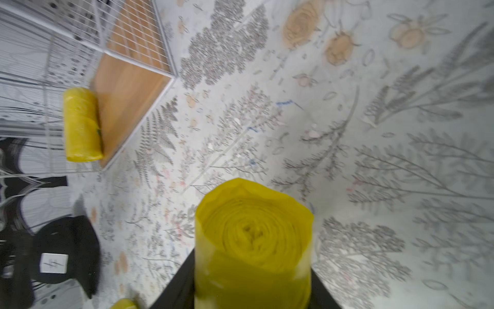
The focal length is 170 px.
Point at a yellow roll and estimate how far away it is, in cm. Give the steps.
Position in the image: (81, 128)
Endpoints: (77, 87), (85, 161)
Size in the image = sqrt((85 - 77)**2 + (161 - 87)**2) = 74 px
Real size ~ 14.4 cm
Distance = focal length * real size / size in the image = 170 * 14.4 / 74 = 33.1 cm
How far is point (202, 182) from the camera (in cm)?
20.7
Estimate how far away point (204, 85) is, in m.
0.203
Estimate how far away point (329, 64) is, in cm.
12.8
